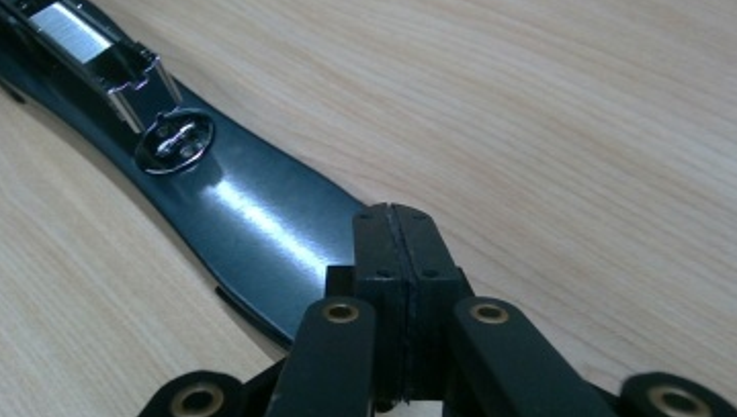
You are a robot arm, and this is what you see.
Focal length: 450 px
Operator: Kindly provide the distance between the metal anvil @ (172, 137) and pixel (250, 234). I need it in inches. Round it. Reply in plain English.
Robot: The vector from the metal anvil @ (172, 137) to pixel (250, 234) has a length of 2 inches.
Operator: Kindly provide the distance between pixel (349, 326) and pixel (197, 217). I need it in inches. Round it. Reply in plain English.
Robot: The vector from pixel (349, 326) to pixel (197, 217) has a length of 4 inches.
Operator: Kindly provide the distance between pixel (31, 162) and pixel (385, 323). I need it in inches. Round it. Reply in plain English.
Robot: The vector from pixel (31, 162) to pixel (385, 323) has a length of 7 inches.
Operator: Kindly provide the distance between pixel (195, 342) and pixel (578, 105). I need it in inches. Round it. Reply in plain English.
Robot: The vector from pixel (195, 342) to pixel (578, 105) has a length of 6 inches.
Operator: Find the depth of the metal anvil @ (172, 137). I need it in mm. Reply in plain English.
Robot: The camera sees the metal anvil @ (172, 137) at a depth of 153 millimeters.
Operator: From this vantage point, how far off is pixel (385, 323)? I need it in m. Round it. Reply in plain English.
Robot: Looking through the camera, pixel (385, 323) is about 0.07 meters away.
